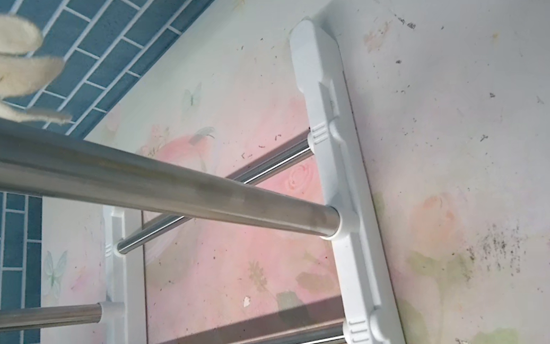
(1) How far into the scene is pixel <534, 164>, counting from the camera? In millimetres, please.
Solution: ~237 millimetres
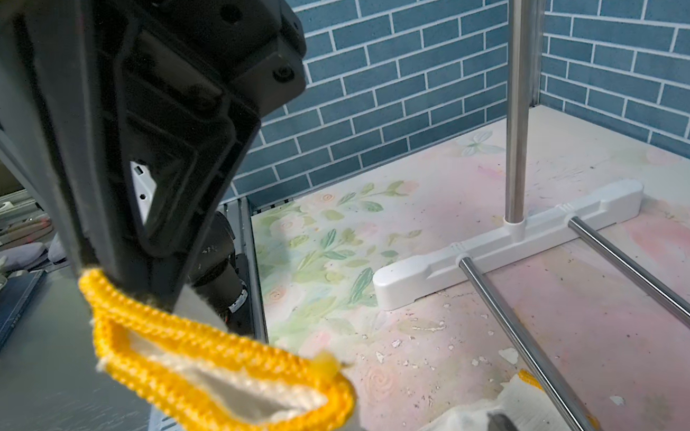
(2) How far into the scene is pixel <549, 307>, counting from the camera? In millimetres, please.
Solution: ~387 millimetres
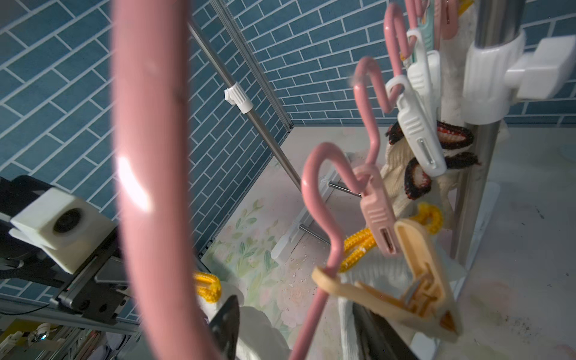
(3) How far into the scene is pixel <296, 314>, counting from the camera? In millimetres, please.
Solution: ~490 millimetres
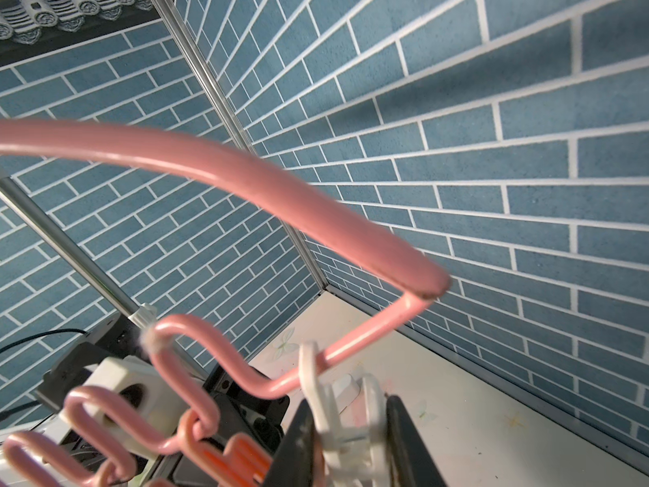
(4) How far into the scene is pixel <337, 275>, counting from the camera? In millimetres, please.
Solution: ~885 millimetres
